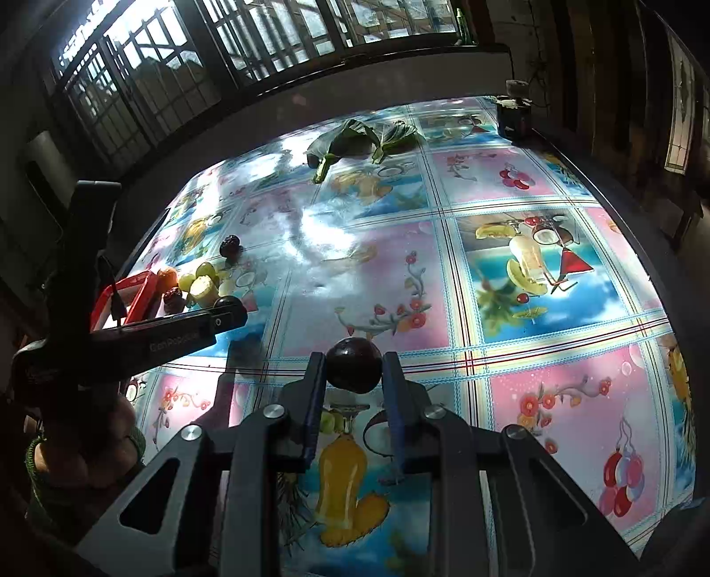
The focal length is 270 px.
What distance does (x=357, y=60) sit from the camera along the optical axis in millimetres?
868

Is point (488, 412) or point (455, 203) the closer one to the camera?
point (488, 412)

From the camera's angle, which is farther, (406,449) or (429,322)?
(429,322)

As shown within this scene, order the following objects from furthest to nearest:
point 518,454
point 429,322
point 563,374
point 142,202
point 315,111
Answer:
point 142,202 > point 315,111 > point 429,322 > point 563,374 > point 518,454

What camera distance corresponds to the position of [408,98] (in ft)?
3.263

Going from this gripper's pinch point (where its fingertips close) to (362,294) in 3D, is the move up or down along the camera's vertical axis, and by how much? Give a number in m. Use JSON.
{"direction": "up", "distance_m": 0.035}

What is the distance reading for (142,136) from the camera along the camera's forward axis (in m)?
1.183

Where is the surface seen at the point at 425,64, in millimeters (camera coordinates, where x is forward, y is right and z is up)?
(855, 326, 1004)

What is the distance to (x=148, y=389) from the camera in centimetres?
21.9

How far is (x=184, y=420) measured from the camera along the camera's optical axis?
0.185m

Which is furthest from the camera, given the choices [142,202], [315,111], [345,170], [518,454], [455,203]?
[142,202]

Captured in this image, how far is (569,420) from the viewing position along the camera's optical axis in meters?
0.106

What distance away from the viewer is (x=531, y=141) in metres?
0.291

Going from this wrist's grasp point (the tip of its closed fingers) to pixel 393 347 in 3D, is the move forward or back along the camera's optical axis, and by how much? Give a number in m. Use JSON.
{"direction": "forward", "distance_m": 0.048}

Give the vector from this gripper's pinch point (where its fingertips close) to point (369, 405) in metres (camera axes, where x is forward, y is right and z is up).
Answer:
(0.028, 0.010, -0.033)

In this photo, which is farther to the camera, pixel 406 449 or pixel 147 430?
pixel 147 430

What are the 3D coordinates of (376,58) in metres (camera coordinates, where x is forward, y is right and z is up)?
(0.858, 0.110, 1.014)

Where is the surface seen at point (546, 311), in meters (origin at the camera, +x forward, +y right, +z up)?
(0.152, 0.133, -0.013)

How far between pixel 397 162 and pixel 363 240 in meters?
0.159

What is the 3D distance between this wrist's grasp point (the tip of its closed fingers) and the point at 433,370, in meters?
0.059

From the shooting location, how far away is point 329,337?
19.8 centimetres

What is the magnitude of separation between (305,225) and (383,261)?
0.116 metres

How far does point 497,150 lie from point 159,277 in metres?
0.481

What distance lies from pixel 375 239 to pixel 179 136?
1654 mm

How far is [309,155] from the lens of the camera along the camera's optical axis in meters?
0.436

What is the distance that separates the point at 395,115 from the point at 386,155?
15.2cm

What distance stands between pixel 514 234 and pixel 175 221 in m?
0.612
